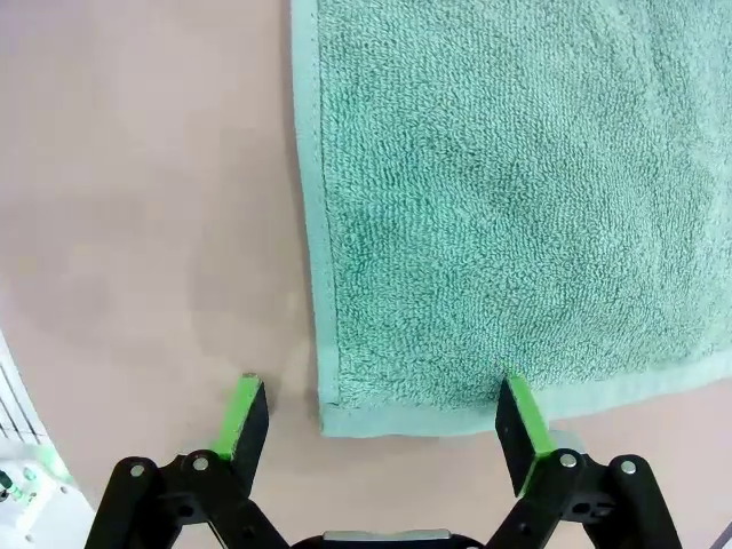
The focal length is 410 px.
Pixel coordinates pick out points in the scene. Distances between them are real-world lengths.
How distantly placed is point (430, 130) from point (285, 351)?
0.282 ft

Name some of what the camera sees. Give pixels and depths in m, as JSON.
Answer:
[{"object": "towel", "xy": [515, 205], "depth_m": 0.125}]

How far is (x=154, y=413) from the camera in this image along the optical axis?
0.147m

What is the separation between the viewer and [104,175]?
0.111 m

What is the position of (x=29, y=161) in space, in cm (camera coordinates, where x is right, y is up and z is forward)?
(-11.9, 4.3, 10.5)

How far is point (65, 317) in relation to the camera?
0.128m

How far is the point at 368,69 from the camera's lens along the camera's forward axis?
107 millimetres

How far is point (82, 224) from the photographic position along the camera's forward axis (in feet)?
0.381

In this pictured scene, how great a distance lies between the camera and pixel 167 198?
0.382 ft

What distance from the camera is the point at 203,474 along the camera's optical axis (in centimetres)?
8.9

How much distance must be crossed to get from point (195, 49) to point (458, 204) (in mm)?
93

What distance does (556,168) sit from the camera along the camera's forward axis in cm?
12.2

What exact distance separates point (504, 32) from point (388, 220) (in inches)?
2.74

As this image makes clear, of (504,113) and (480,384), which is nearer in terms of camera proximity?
(504,113)

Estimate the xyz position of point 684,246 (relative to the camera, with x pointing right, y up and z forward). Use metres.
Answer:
(0.131, 0.016, 0.137)

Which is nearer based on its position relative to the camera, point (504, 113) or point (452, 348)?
point (504, 113)

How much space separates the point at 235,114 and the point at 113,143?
42 mm
